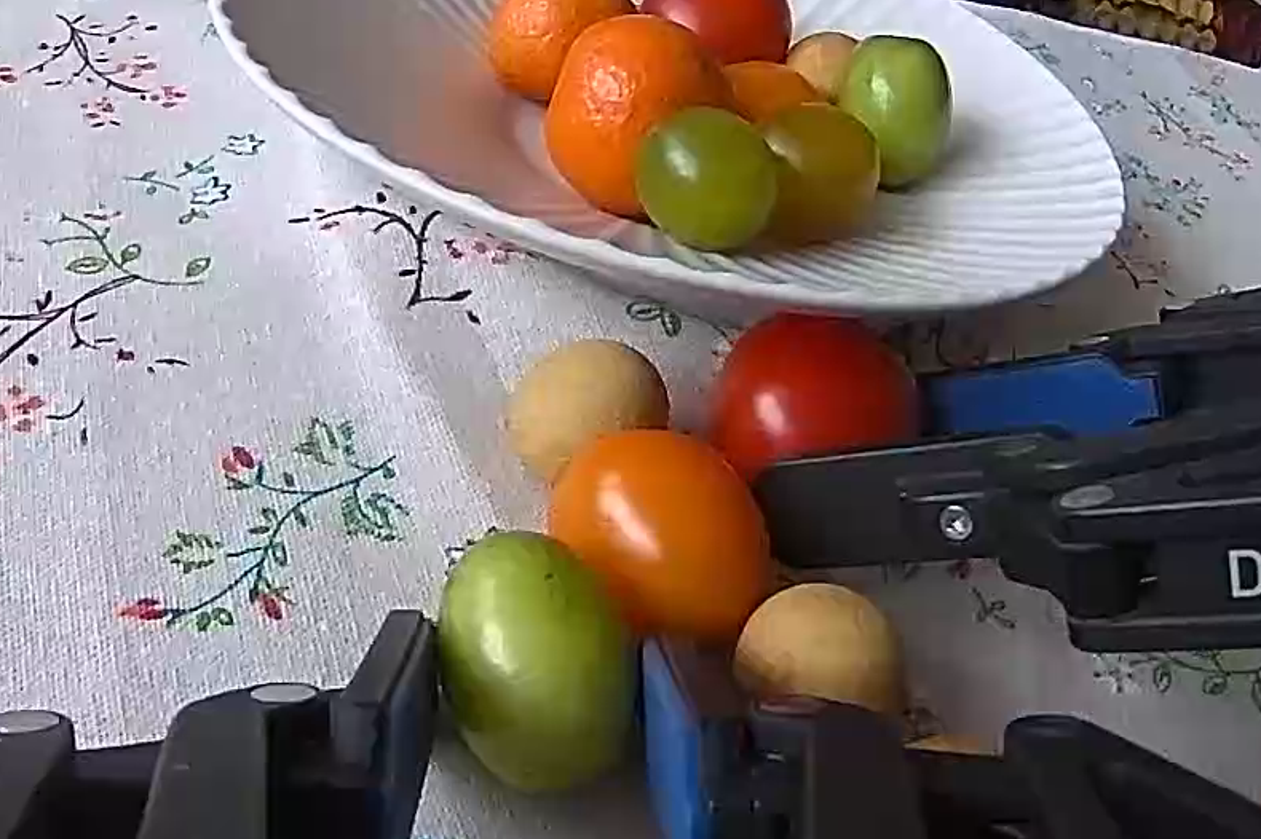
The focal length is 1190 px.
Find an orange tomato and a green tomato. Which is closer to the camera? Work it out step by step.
Orange tomato: pixel (661, 531), depth: about 16.5 cm
Green tomato: pixel (535, 683), depth: about 14.4 cm
Depths: 14.4 < 16.5
Closer: green tomato
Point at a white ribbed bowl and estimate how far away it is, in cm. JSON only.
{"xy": [345, 32], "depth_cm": 25.4}
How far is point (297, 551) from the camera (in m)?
0.178
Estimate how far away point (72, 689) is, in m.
0.151
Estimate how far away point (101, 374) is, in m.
0.198
